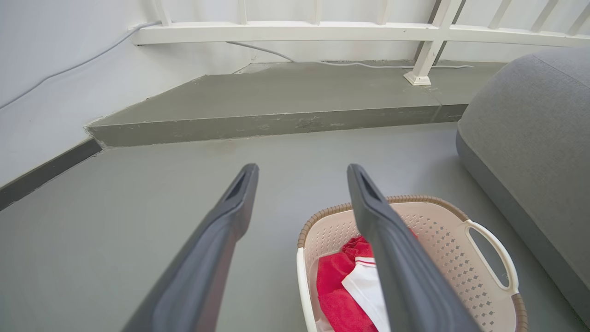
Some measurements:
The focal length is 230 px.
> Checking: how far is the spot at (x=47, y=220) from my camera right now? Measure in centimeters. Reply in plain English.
The camera is 45.3 cm from the spot at (x=47, y=220).
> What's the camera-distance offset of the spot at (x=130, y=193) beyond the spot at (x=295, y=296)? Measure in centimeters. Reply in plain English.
Looks like 12.1 cm.
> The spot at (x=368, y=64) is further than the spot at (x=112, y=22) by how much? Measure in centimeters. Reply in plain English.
About 38.8 cm.
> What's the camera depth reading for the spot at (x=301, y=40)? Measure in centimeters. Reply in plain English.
About 60.6 cm.
